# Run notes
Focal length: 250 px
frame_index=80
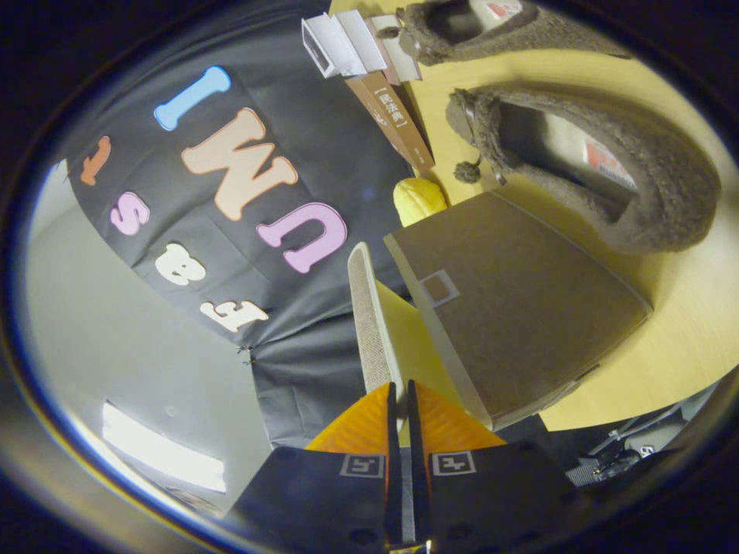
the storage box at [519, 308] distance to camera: 0.156 m.
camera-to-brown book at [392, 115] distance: 0.365 m.
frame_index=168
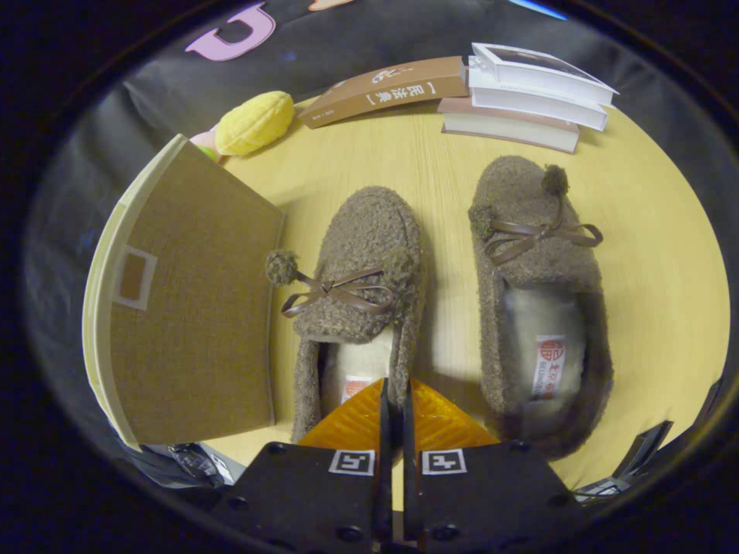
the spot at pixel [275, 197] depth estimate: 0.327 m.
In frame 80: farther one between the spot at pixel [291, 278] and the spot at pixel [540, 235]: The spot at pixel [291, 278].
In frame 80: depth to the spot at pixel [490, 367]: 0.134 m.
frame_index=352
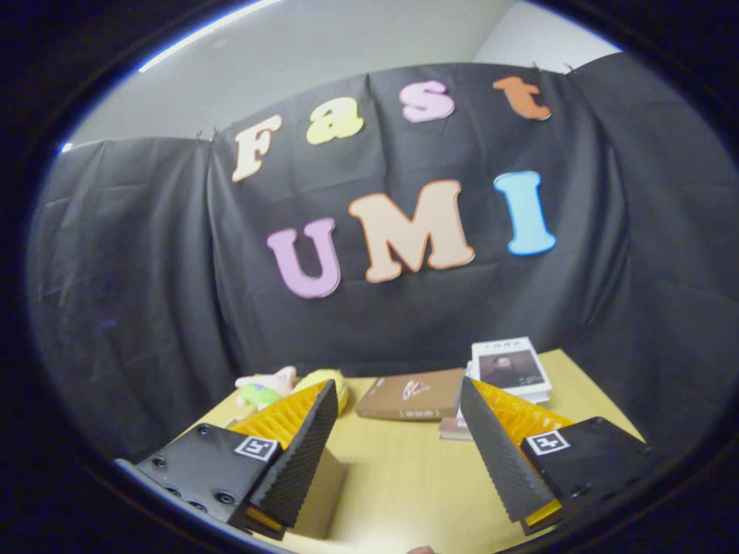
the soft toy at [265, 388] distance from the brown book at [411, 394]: 0.450 m.
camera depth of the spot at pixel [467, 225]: 0.788 m.
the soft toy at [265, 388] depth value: 0.670 m.
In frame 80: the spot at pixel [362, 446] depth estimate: 0.074 m.
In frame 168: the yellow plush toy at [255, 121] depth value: 0.324 m.
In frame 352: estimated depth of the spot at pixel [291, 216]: 0.962 m.
